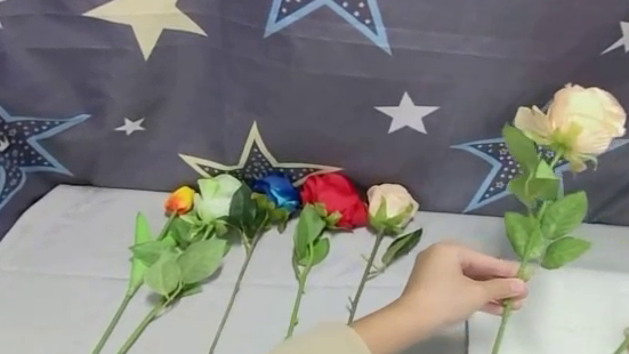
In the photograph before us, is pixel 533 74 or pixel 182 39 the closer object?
pixel 533 74

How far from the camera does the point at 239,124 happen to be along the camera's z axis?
631 mm

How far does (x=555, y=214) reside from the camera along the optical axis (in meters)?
0.47

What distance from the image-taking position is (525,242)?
0.47m

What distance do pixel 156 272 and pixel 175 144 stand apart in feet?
0.61

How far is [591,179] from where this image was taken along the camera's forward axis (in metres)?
0.62

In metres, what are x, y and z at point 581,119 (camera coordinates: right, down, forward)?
(0.230, -0.055, 0.452)

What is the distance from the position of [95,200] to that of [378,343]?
0.47 m

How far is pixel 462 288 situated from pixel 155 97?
41.8 centimetres

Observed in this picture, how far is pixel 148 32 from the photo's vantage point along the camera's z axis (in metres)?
0.58

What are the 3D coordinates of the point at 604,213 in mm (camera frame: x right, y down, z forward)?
(354, 50, 641)

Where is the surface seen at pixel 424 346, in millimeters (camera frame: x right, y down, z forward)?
(107, 181, 529)

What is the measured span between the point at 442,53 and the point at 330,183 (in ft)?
0.76

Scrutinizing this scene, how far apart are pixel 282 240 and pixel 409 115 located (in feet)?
0.72

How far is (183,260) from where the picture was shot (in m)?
0.60

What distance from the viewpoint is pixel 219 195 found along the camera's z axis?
658mm

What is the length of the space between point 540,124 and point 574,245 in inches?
5.00

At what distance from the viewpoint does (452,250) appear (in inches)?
17.41

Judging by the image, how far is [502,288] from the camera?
17.56 inches
